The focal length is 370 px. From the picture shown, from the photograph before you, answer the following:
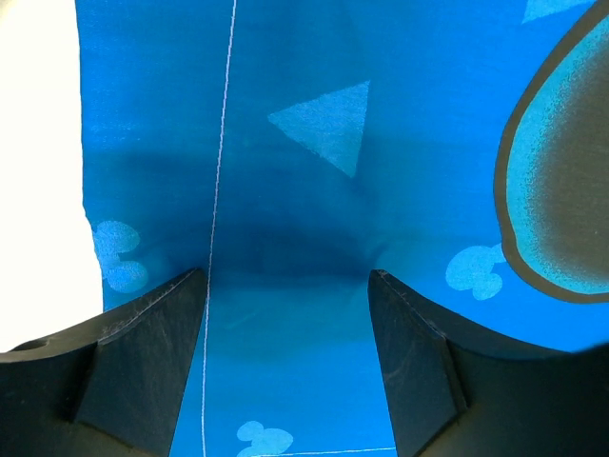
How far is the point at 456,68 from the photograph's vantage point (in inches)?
4.85

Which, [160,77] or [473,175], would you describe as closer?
[160,77]

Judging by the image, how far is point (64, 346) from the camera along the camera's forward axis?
7.2 cm

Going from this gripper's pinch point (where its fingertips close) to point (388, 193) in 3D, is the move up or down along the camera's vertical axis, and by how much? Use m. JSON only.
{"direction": "up", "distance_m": 0.032}

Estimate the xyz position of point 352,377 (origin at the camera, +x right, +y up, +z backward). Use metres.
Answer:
(0.026, -0.073, -0.189)

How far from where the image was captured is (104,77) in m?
0.107

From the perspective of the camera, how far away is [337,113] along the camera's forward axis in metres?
0.123

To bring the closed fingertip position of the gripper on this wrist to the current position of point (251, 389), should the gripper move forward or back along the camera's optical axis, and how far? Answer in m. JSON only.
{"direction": "forward", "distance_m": 0.032}

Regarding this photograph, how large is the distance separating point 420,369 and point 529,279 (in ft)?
0.391

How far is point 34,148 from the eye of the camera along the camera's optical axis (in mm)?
114

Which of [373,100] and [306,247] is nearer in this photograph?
[373,100]

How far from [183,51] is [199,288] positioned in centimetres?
8.0

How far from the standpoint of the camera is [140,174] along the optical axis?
0.122m

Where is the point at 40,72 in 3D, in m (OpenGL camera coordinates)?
(-0.075, 0.046, -0.105)

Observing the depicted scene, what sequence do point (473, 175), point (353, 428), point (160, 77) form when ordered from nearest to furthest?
point (160, 77) → point (473, 175) → point (353, 428)

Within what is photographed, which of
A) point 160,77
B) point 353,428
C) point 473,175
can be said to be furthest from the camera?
point 353,428

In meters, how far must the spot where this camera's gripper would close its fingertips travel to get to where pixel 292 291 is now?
0.010

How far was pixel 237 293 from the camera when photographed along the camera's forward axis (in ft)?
0.498

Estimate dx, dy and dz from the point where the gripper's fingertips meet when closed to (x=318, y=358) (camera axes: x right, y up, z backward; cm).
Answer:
(1.4, -4.3, -2.9)

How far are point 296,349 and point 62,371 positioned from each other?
0.402 ft

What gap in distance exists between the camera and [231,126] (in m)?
0.119

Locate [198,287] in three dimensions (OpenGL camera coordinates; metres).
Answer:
(-0.038, -0.020, -0.138)

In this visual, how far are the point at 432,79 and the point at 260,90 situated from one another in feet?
0.189

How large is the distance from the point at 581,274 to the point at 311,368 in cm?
13.9

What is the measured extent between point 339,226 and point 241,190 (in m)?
0.040

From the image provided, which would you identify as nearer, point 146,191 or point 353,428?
point 146,191

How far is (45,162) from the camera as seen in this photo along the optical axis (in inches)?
4.60
